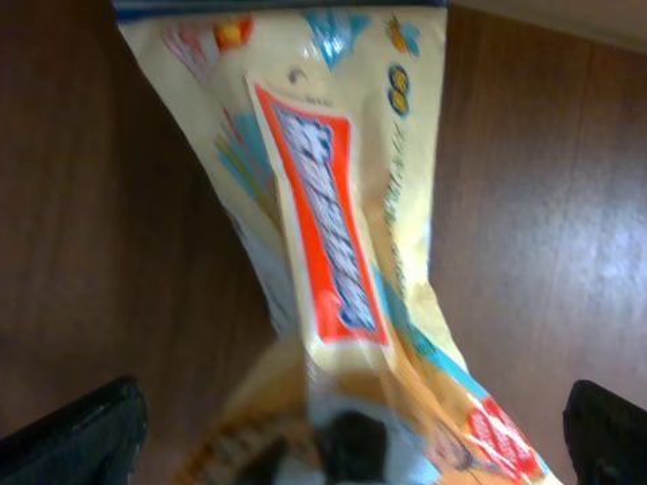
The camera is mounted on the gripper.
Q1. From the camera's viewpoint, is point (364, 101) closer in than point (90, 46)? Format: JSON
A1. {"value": true}

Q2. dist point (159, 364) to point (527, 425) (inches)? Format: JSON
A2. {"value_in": 6.9}

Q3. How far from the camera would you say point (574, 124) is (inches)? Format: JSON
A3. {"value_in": 8.1}

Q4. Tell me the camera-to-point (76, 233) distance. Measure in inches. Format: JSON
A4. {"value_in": 7.5}

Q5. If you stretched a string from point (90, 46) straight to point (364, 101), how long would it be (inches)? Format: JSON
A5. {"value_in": 4.9}

